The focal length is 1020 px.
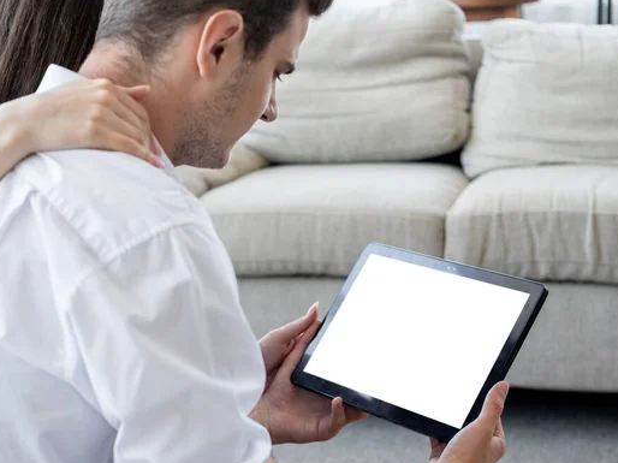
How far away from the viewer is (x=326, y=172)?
2489 millimetres

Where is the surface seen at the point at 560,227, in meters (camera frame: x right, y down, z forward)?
(0.51, -0.01, 2.06)

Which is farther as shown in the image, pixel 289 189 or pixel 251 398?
pixel 289 189

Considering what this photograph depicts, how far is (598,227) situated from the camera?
2.04m

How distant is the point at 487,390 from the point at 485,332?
0.29 feet

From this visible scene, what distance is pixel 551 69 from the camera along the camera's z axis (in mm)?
2473

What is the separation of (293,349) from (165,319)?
57 cm

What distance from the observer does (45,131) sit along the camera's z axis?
2.91 ft

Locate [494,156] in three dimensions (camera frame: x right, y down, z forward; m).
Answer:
(0.45, -0.18, 2.50)

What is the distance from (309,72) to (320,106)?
0.10 meters

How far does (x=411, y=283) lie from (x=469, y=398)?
0.72 ft

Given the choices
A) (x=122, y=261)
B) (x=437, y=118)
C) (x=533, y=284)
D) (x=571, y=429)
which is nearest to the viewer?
(x=122, y=261)

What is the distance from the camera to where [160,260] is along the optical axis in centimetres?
73

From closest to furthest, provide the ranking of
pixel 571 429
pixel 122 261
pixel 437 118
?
pixel 122 261 → pixel 571 429 → pixel 437 118

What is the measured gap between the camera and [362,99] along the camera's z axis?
8.63 feet

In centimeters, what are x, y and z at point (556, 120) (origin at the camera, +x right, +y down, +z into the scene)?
(59, -26, 244)

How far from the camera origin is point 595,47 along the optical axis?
2.47 m

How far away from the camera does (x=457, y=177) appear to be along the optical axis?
8.18 ft

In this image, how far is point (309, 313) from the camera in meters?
1.31

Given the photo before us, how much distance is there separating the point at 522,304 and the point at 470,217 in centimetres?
95

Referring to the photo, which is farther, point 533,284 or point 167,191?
point 533,284

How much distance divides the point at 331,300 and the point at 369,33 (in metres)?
0.82
